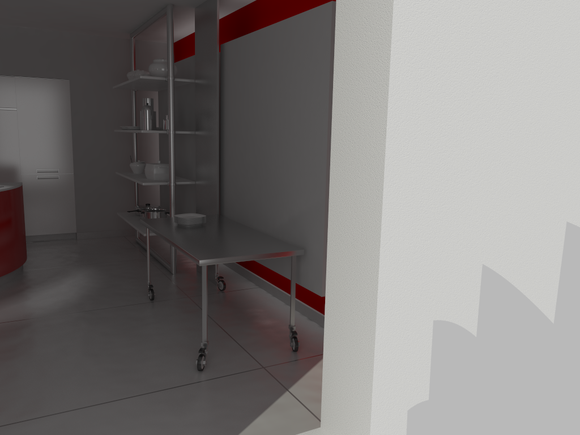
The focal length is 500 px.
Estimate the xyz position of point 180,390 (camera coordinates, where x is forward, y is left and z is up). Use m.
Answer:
(2.80, 0.61, -0.97)

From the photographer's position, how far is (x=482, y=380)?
1.92 meters

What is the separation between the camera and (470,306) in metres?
1.82

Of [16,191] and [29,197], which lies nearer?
[16,191]

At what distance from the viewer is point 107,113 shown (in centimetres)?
654

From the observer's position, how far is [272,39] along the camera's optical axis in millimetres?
3611

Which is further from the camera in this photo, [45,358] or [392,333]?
[45,358]

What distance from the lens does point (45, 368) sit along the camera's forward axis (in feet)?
9.92

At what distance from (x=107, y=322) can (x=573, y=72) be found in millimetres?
3353

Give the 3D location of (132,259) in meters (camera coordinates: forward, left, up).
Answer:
(5.65, 1.78, -0.47)

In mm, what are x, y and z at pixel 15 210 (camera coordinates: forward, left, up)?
(4761, 2601, 62)

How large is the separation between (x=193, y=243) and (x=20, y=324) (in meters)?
1.49

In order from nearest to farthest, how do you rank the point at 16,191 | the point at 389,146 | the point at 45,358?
the point at 389,146
the point at 45,358
the point at 16,191

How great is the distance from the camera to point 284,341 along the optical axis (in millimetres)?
3506

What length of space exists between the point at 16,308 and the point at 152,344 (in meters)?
1.39

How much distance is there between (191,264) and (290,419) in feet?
10.4

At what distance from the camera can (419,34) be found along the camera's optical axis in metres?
1.52

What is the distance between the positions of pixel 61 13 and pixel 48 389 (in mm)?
4028

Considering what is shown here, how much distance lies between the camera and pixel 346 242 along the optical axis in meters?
1.73

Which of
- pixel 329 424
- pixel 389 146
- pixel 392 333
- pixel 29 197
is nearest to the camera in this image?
pixel 389 146

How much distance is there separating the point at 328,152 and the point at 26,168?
467cm

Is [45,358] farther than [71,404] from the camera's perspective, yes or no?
Yes

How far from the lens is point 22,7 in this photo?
16.3 feet
